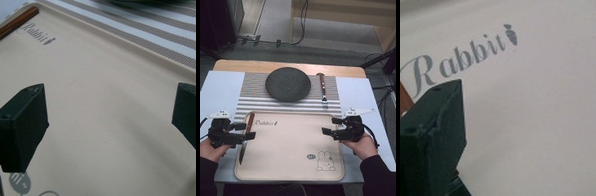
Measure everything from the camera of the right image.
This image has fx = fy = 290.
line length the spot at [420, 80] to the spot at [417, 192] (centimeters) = 11
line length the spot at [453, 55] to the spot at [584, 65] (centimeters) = 11
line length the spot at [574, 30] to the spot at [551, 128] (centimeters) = 10
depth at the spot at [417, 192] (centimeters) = 7
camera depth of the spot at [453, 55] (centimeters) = 19
